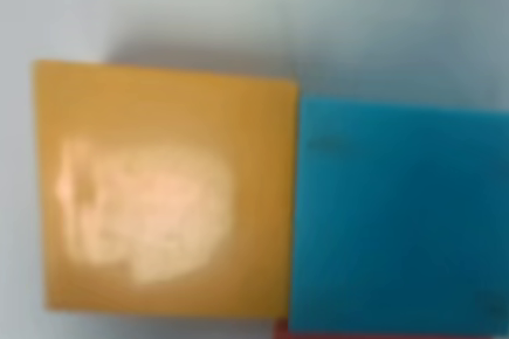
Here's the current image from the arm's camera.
Operator: I need the width of the orange block near (165, 189). Report lengths in centimeters. Round it. Just the number.
Robot: 4
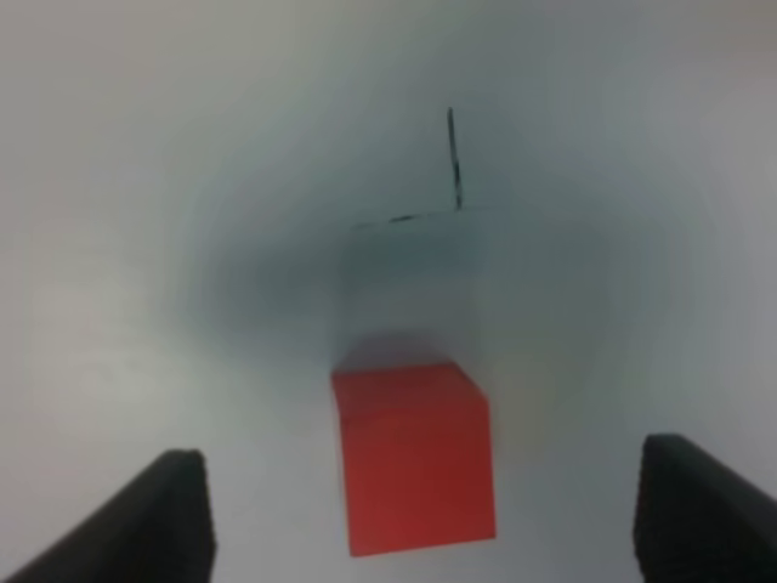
Operator: I need the width of the red cube near (417, 454). Report lengths in centimeters. Round it. Just the number.
Robot: 4
